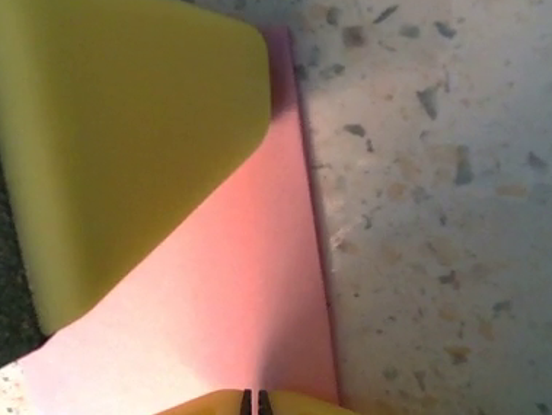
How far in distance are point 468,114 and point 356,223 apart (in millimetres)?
21

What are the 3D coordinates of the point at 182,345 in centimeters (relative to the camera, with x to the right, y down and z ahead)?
(-1.7, 2.6, 10.5)

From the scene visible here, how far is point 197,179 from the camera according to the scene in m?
0.06

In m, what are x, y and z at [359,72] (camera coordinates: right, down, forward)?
(0.010, -0.017, 0.073)

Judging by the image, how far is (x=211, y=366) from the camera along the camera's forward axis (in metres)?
0.10

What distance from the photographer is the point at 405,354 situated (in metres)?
0.08

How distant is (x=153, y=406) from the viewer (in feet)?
0.39

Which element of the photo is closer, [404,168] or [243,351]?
[404,168]

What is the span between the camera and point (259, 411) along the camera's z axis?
0.09 m

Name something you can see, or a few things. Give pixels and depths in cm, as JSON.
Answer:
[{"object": "pink paper", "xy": [216, 302], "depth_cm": 9.7}]

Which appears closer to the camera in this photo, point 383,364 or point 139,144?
point 139,144

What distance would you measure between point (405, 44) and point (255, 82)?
1.9cm

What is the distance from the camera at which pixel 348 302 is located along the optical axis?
8.3cm

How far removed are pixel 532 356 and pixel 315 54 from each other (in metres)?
0.05

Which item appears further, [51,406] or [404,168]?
[51,406]

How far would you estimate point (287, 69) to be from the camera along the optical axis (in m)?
0.08

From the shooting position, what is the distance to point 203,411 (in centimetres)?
8.0
